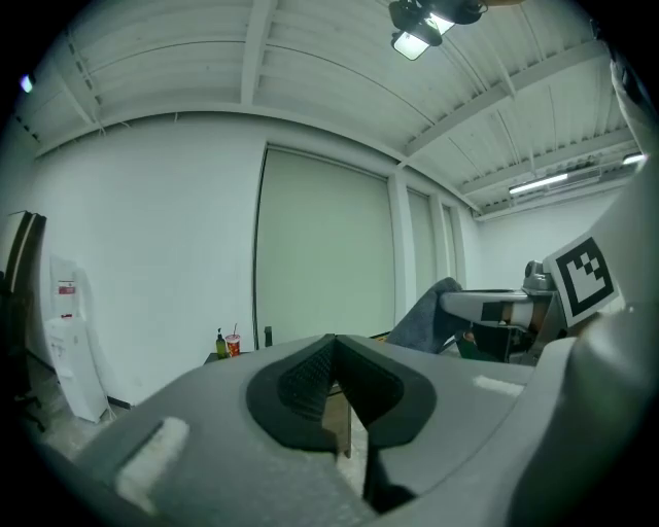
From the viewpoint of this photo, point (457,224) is 2488 mm away.
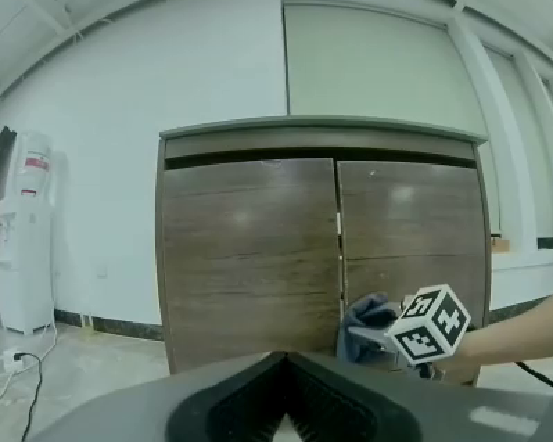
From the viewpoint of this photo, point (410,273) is 373 mm away.
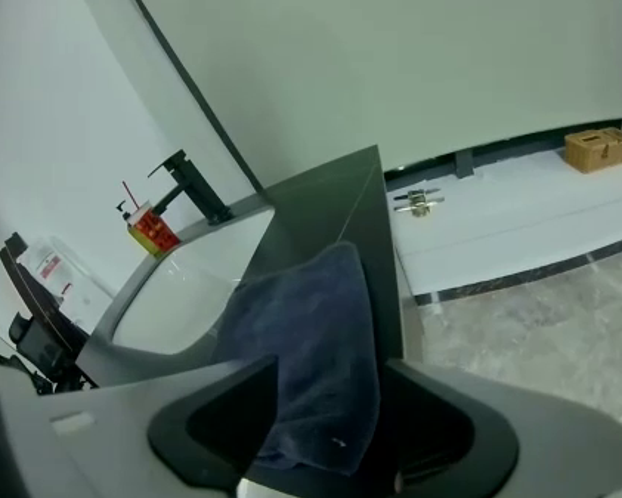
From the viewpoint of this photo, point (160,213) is 391 mm away.
